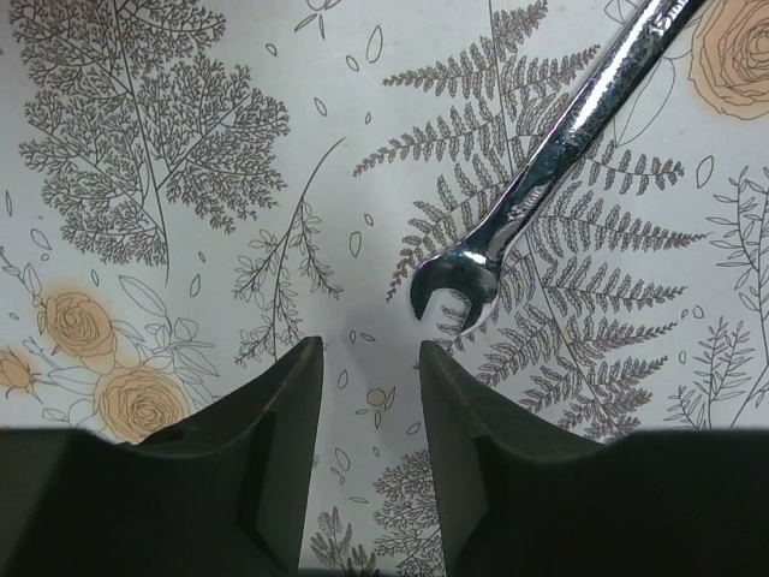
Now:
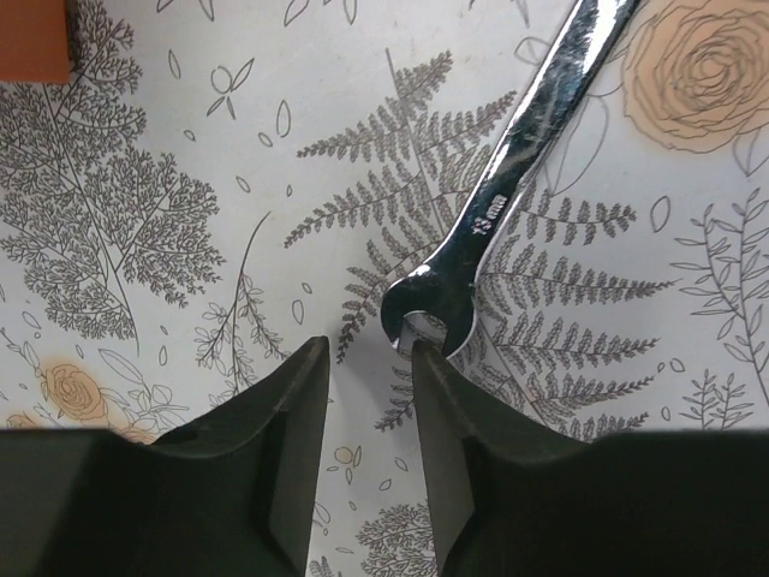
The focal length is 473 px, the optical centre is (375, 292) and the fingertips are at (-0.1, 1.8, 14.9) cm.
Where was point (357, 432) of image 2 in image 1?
[394, 373]
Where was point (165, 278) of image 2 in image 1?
[214, 200]
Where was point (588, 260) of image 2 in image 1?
[637, 209]
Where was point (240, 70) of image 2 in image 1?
out of view
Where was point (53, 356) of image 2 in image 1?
[60, 282]
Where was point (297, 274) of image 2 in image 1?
[361, 205]
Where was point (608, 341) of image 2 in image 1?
[644, 287]
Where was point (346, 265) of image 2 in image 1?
[413, 198]
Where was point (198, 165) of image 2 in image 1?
[275, 81]
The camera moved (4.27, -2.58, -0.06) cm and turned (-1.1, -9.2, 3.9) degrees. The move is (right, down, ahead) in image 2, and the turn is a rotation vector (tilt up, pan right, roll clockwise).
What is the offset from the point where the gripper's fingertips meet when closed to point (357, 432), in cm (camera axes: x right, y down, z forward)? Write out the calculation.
In image 1: (394, 373)
Lens distortion: small
With the camera's turn undone = (394, 373) rotated by (1.1, 9.2, -3.9) degrees = (476, 361)
Shift in x = 476 − 357 = 119 px
Pixels from centre = 476 − 375 = 101 px
Depth = (focal length × move right − pixels from centre × move ahead) / shift = (473 × 4.27 − 101 × (-0.06)) / 119 = (2019.71 − (-6.06)) / 119 = 2025.77 / 119 = 17.0 cm
Right of the camera = (x − centre x) × depth / focal length = (357 − 375) × 17.0 / 473 = -0.6 cm
Down from the camera = (y − centre y) × depth / focal length = (432 − 292) × 17.0 / 473 = 5.0 cm
From the fingertips = (right, down, depth) − fingertips = (-0.6, 5.0, 17.0) − (-0.1, 1.8, 14.9) = (-0.5, 3.2, 2.1) cm
Would the fingertips close on that exact spot? no
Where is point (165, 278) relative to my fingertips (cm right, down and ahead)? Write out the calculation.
In image 1: (214, 200)
Lens distortion: small
With the camera's turn undone = (214, 200) rotated by (1.1, 9.2, -3.9) degrees = (289, 203)
Shift in x = 289 − 165 = 124 px
Pixels from centre = 289 − 375 = -86 px
Depth = (focal length × move right − pixels from centre × move ahead) / shift = (473 × 4.27 − (-86) × (-0.06)) / 124 = (2019.71 − 5.16) / 124 = 2014.55 / 124 = 16.2 cm
Right of the camera = (x − centre x) × depth / focal length = (165 − 375) × 16.2 / 473 = -7.2 cm
Down from the camera = (y − centre y) × depth / focal length = (278 − 292) × 16.2 / 473 = -0.5 cm
From the fingertips = (right, down, depth) − fingertips = (-7.2, -0.5, 16.2) − (-0.1, 1.8, 14.9) = (-7.1, -2.3, 1.3) cm
Would the fingertips close on that exact spot? no
